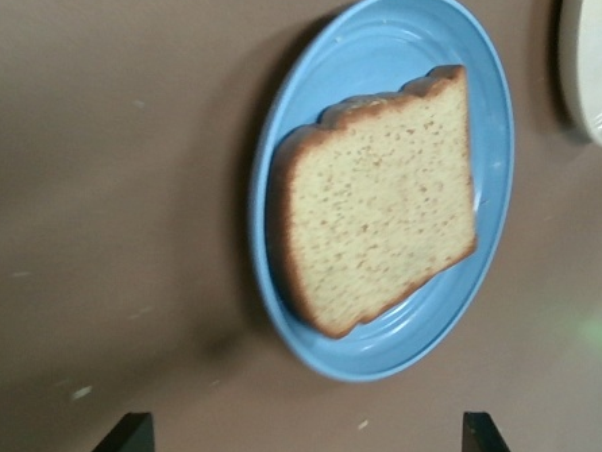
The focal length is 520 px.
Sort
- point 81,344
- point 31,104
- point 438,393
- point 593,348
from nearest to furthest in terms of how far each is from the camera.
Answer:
point 31,104, point 81,344, point 438,393, point 593,348

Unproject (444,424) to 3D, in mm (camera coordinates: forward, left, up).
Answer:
(392, -110, -152)

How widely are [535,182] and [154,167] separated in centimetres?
32.0

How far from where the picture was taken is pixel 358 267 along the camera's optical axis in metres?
0.250

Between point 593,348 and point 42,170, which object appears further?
point 593,348

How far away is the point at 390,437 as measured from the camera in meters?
0.345

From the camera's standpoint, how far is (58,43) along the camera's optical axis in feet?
0.562

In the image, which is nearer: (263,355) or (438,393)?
(263,355)

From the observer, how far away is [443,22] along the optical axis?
0.265 metres

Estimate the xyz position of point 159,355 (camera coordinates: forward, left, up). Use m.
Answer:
(0.218, 0.057, -0.053)

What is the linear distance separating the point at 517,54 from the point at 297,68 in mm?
218

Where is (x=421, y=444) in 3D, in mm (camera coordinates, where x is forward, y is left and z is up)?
(374, -88, -160)

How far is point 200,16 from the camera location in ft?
0.654

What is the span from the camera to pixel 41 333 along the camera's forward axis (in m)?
0.186

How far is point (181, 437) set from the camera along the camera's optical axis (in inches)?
9.21

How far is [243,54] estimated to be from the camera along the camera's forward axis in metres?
0.214

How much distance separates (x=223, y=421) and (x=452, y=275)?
0.533ft

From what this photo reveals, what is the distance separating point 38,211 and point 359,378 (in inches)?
6.54

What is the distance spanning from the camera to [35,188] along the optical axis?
0.577ft

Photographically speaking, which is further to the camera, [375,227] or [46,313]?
[375,227]

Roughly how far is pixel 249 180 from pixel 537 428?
1.518ft

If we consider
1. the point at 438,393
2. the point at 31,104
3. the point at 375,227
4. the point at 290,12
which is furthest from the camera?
the point at 438,393

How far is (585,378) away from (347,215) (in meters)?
0.519
